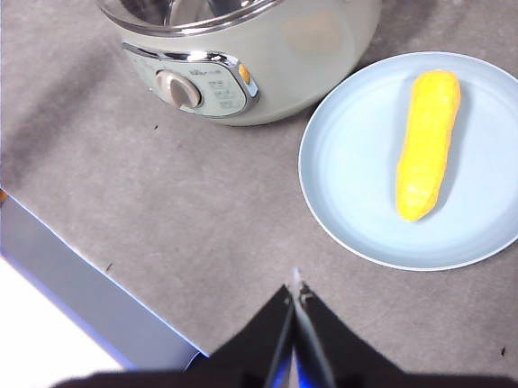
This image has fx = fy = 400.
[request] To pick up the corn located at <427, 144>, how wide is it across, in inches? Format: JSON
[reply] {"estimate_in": 1.4}
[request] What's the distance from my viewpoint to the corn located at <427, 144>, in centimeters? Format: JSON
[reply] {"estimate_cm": 31.9}
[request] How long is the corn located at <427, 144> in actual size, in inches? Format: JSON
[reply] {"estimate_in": 5.0}
